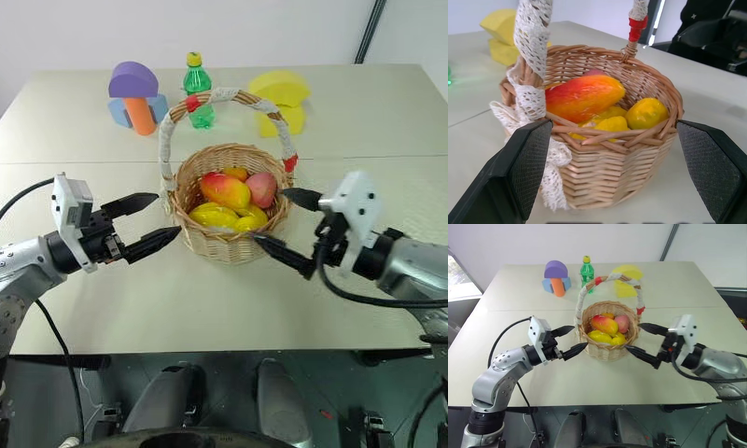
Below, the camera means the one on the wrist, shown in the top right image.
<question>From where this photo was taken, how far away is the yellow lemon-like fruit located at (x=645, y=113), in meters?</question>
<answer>0.210 m</answer>
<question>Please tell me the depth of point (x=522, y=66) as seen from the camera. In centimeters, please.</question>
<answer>10.9 cm</answer>
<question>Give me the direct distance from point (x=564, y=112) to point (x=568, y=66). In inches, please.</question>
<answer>4.0 in</answer>
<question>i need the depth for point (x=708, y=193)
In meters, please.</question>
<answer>0.073 m</answer>
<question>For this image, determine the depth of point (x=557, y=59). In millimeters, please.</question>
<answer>260 mm</answer>
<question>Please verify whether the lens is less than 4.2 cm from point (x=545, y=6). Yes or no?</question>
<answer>No</answer>
